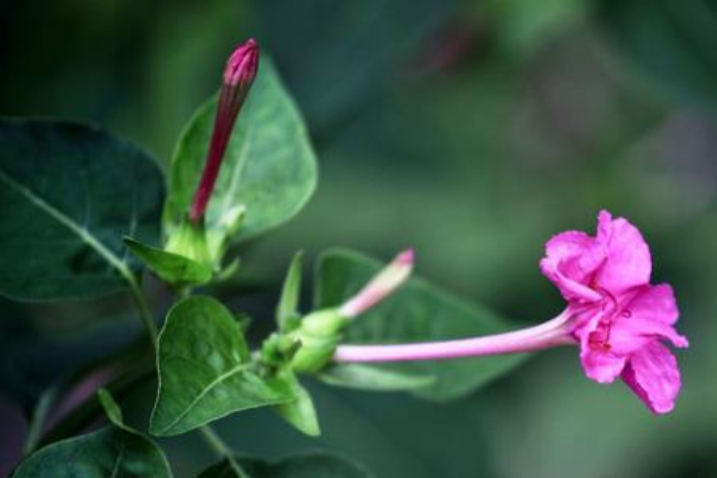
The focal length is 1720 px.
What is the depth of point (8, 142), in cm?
23.7
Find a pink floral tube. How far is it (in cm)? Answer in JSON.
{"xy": [588, 316], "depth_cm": 22.6}
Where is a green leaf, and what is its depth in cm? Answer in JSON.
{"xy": [411, 327], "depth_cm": 27.7}
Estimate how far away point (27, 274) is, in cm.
23.5
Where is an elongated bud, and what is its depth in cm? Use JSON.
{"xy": [225, 118], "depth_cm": 22.4}
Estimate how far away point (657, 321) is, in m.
0.224
